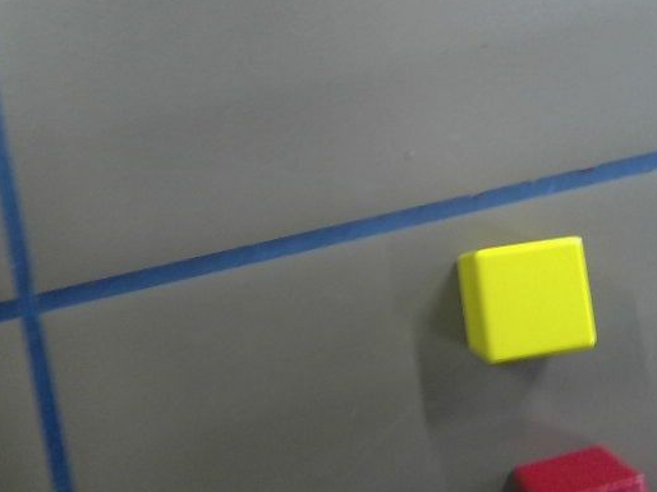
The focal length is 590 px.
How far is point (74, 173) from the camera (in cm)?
30.7
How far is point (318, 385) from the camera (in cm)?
30.7
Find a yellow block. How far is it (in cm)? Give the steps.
Location: (525, 290)
Endpoints: (518, 245), (534, 355)
Apparent span = sqrt((534 - 518)^2 + (355 - 245)^2) = 111 px
Real span: about 5.0 cm
Depth = focal length * real span / apparent span = 590 * 5.0 / 111 = 26.6 cm
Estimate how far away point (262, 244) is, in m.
0.310
